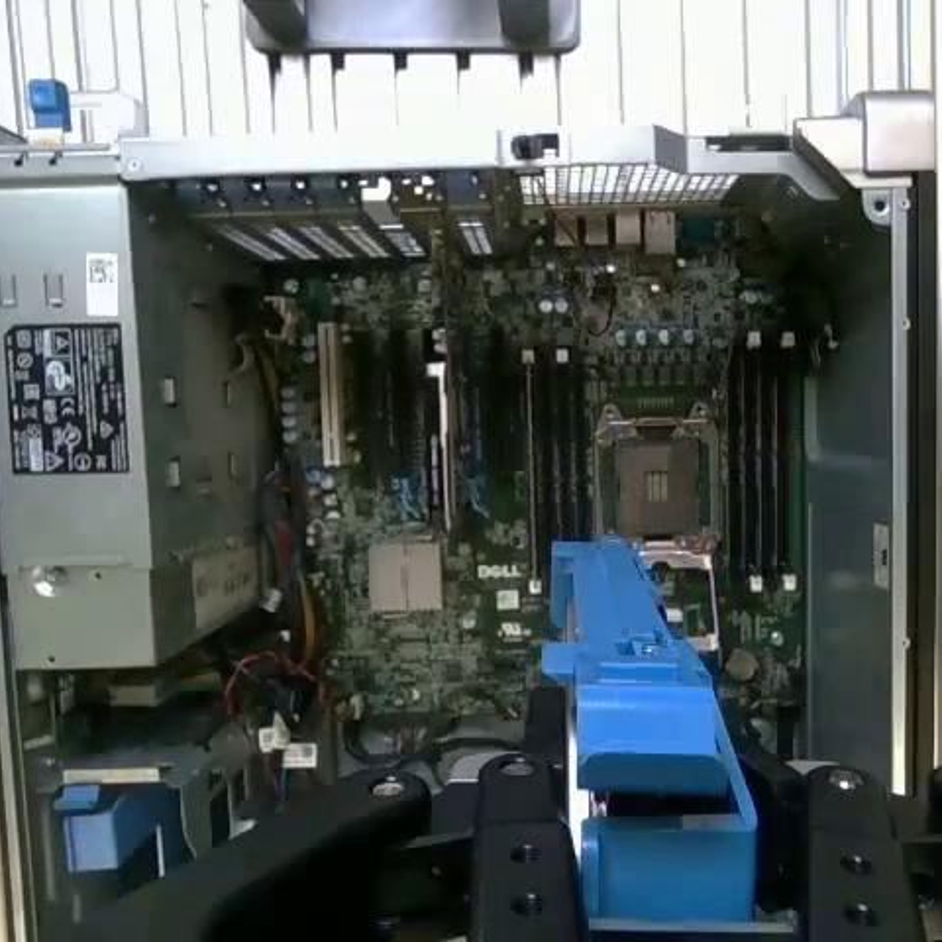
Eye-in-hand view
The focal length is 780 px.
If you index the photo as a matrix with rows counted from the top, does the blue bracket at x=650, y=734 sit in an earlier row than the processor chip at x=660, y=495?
no
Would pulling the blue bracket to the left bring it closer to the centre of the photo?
yes
